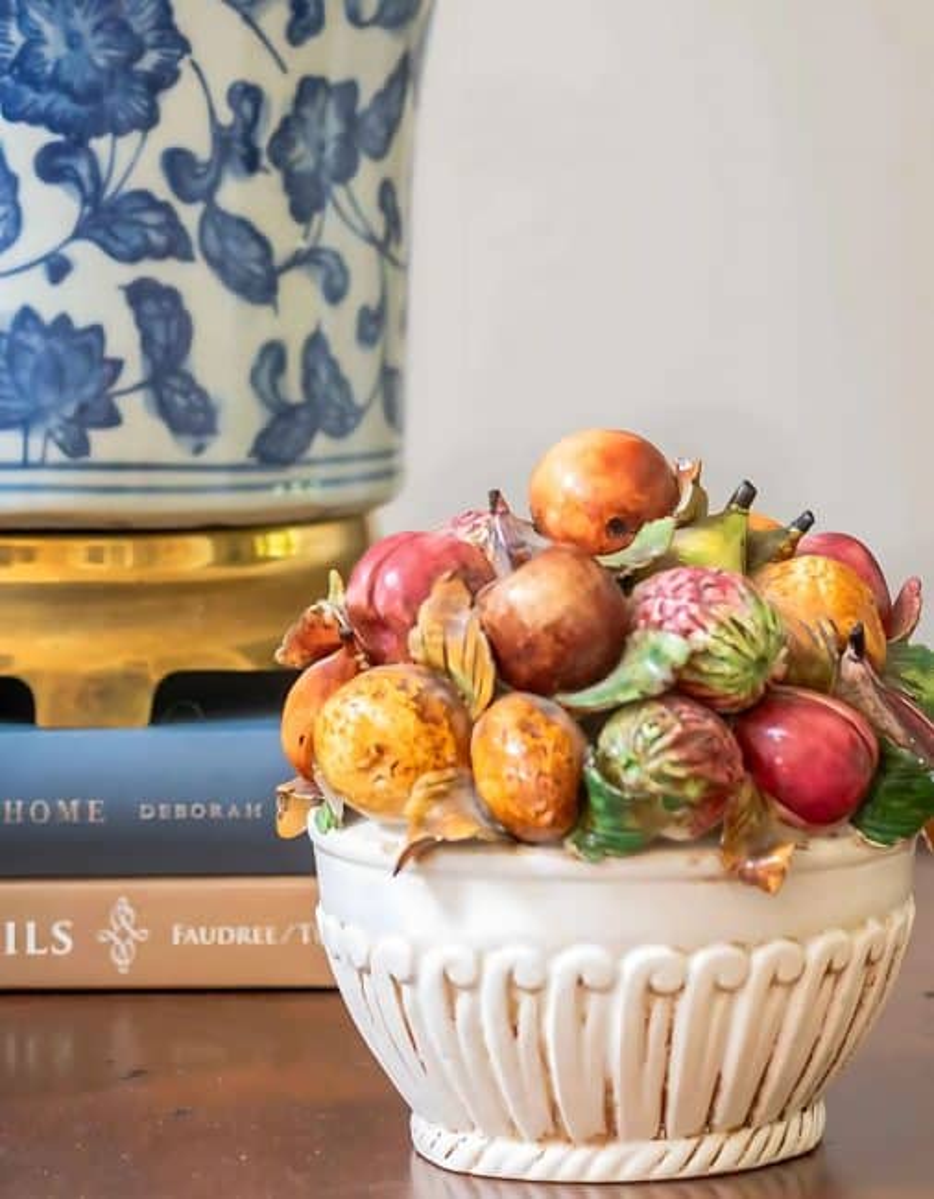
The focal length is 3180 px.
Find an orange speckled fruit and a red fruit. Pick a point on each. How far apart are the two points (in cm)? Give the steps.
Orange speckled fruit: at (390, 736), depth ≈ 64.2 cm
Red fruit: at (405, 587), depth ≈ 66.9 cm
Gap in the image plane ≈ 3.0 cm
Depth gap = 66.9 - 64.2 = 2.7 cm
Distance = √(gap in the image plane² + depth gap²) = √(3.0² + 2.7²) = 4.0 cm
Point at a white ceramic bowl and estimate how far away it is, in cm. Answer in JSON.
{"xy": [611, 998], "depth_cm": 65.5}
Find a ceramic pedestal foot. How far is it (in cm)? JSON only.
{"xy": [619, 1153], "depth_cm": 67.3}
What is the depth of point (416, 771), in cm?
64.3
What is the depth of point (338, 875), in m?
0.680
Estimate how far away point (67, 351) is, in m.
0.835
